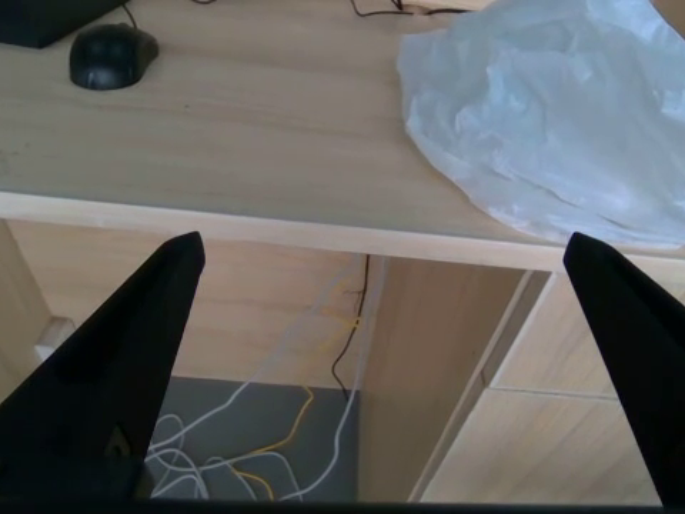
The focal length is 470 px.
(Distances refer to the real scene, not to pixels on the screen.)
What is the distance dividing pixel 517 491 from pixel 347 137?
0.402 m

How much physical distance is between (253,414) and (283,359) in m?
0.150

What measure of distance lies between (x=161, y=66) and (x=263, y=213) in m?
0.221

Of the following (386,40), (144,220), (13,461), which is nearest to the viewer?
(13,461)

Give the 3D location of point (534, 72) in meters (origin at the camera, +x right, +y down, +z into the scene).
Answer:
(0.103, -0.098, 0.248)

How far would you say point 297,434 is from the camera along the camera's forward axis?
106.6 centimetres

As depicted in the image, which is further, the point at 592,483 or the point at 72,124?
the point at 592,483

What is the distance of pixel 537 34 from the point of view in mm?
251

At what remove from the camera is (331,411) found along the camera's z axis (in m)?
1.106

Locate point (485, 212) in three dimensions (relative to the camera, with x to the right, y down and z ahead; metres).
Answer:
(0.083, -0.025, 0.267)

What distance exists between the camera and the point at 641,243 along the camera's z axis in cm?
24.4

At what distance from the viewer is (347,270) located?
871 millimetres

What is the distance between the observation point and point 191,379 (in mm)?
1143

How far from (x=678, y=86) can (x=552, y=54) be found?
0.204 ft

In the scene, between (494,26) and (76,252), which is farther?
(76,252)

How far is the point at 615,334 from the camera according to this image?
10.4 cm

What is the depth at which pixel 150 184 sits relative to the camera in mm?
266

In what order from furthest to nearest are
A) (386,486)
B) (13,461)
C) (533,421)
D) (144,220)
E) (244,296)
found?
(244,296), (386,486), (533,421), (144,220), (13,461)

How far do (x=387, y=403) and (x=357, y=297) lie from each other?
0.226m

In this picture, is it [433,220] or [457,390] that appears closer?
[433,220]

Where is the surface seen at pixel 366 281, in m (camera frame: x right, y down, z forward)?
(0.048, 0.048, 0.877)

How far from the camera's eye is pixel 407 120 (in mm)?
322

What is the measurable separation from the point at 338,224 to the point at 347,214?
0.011 meters
